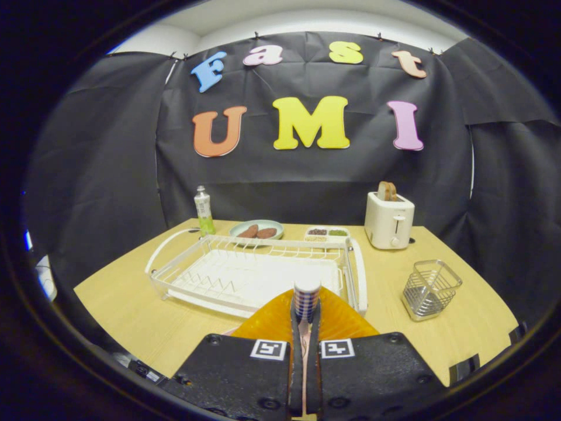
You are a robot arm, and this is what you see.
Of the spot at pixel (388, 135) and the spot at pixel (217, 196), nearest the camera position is the spot at pixel (388, 135).
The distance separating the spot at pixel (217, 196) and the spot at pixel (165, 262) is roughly 51.0 centimetres.
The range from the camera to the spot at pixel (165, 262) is 45.7 centimetres.
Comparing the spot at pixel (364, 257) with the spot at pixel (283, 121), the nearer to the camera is the spot at pixel (364, 257).
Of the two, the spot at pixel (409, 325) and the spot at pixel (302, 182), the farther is the spot at pixel (302, 182).
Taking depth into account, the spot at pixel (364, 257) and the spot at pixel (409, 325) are 28.9 centimetres apart.
